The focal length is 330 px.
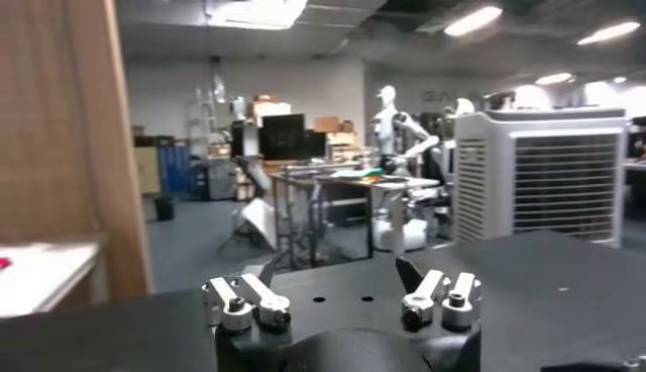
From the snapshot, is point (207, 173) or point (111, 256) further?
point (207, 173)

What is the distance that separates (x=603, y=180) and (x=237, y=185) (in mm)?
5555

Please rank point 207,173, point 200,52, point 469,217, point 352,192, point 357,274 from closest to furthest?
point 357,274, point 469,217, point 352,192, point 207,173, point 200,52

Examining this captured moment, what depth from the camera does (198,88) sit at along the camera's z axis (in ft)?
24.543

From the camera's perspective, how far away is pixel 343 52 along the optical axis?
7.702 m

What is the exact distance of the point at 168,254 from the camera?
335.3 centimetres

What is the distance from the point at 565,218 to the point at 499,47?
7.042 meters

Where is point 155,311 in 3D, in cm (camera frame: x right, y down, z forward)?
(-26.9, 20.0, 52.7)

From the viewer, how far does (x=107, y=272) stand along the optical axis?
1073 mm

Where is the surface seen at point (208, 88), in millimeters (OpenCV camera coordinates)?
(-2627, -2236, 7522)

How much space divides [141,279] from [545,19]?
790.5cm

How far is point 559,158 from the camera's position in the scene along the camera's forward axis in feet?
4.283

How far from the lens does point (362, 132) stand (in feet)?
26.153

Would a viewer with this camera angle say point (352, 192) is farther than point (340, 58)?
No

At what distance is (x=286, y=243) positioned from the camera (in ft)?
11.298

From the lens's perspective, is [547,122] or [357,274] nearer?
[357,274]

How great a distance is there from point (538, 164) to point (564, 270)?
83.6cm

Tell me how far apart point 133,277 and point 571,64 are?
8.563 meters

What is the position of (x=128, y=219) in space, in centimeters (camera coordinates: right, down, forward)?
(-58.5, 9.9, 98.7)

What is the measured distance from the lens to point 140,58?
7204mm

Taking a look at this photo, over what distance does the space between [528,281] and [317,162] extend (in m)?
3.604

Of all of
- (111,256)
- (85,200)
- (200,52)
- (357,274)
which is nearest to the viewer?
(357,274)

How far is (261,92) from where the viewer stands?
25.329 feet
